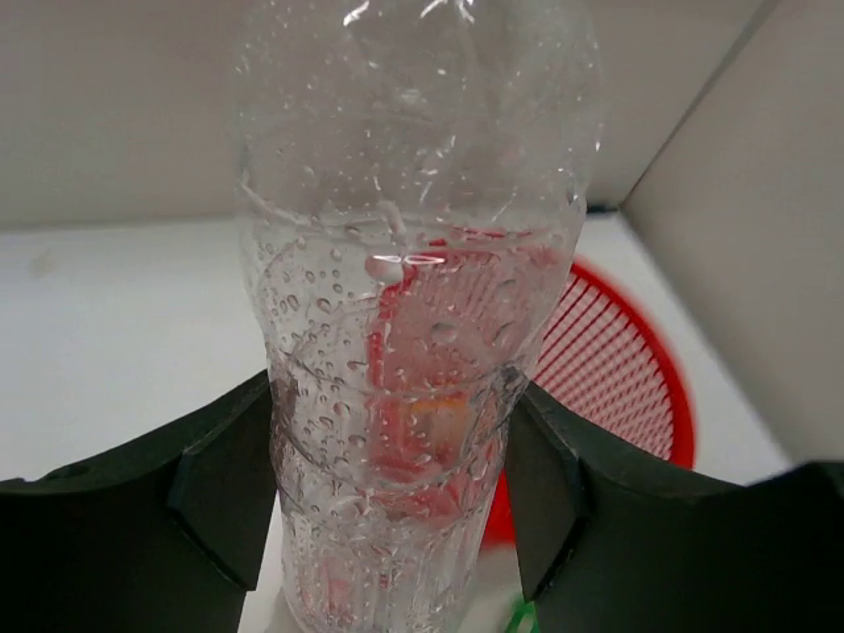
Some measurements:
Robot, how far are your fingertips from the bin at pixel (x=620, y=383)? Roughly 37.3 cm
